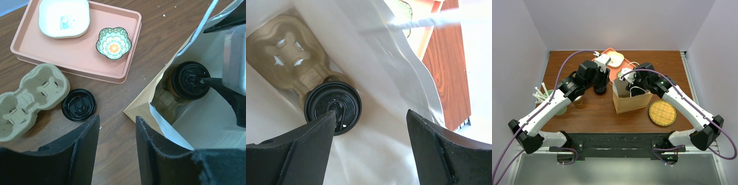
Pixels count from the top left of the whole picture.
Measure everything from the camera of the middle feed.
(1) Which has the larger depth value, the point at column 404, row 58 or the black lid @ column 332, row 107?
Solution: black lid @ column 332, row 107
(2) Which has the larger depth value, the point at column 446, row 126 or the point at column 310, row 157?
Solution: point at column 446, row 126
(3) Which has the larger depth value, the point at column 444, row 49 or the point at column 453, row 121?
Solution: point at column 453, row 121
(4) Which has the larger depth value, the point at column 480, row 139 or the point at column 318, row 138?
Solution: point at column 480, row 139
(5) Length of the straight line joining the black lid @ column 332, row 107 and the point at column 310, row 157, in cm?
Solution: 15.2
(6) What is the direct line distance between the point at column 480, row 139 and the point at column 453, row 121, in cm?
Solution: 15.3
